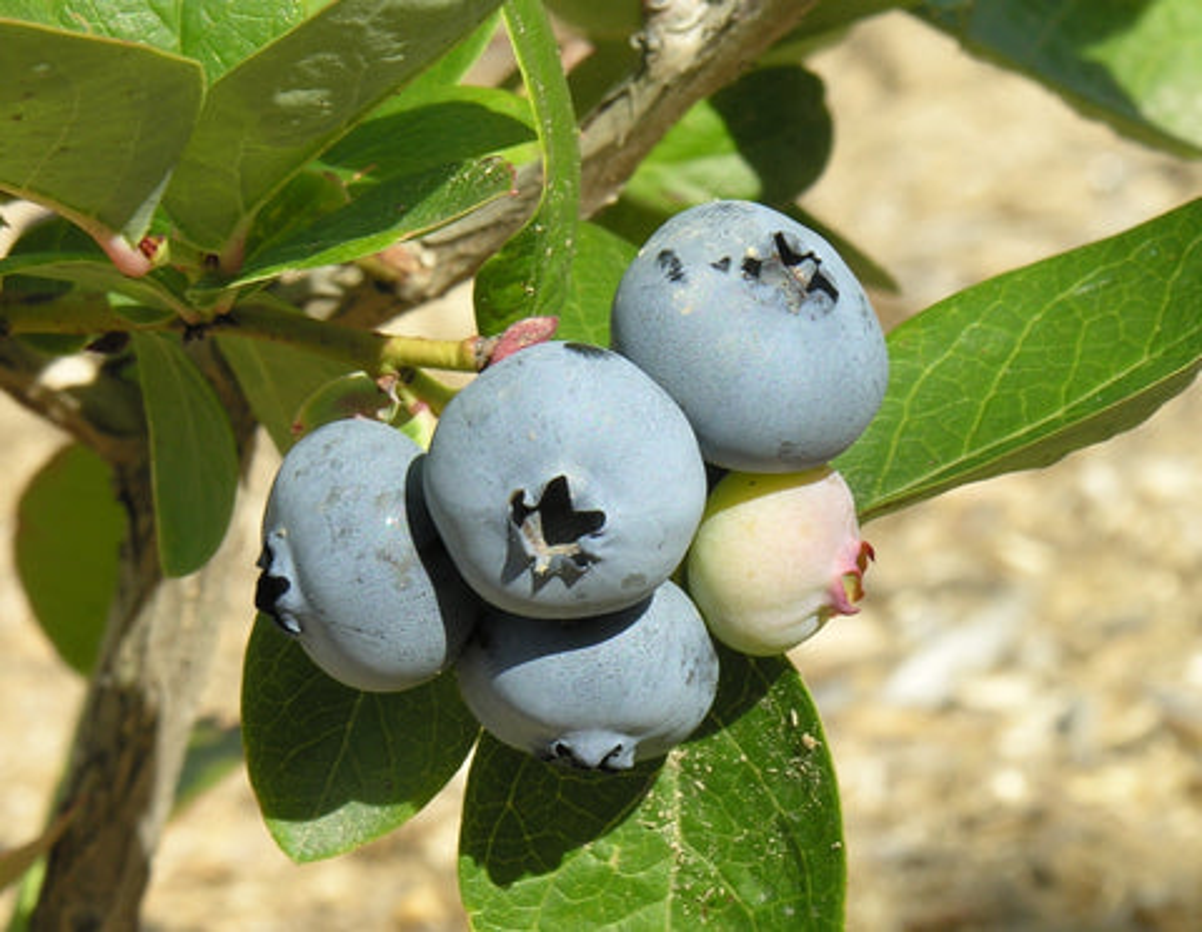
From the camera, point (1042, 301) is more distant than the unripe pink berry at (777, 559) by 28 mm.
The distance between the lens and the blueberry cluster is 138 mm.
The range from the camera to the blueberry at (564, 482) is 138 mm.
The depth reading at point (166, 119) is 145 mm.
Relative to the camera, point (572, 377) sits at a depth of 139 mm.
